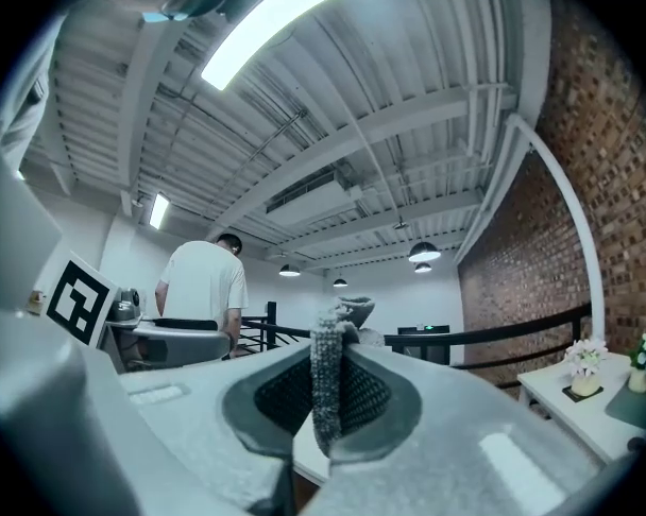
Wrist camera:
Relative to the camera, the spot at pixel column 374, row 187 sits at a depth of 1992mm.
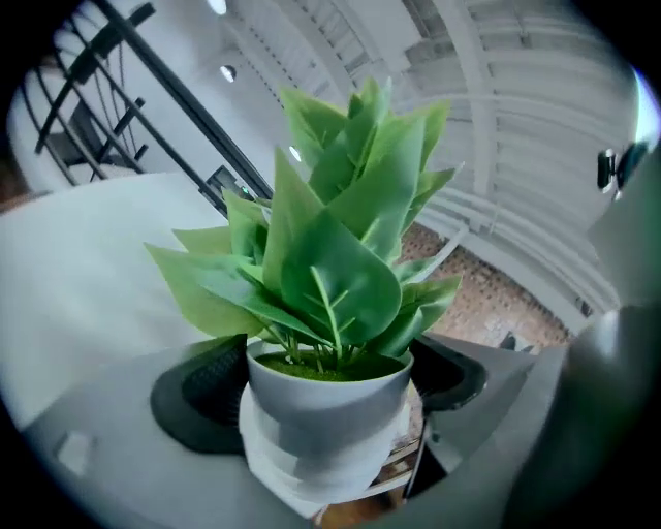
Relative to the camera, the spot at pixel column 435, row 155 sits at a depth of 1653mm.
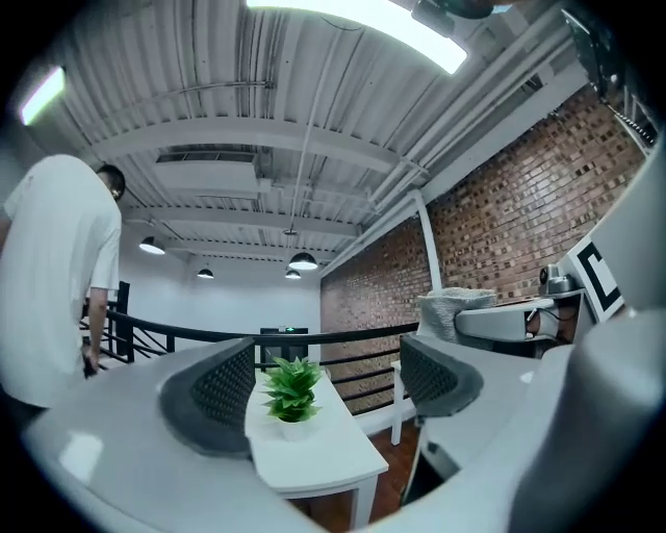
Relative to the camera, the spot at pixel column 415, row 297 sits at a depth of 1917mm.
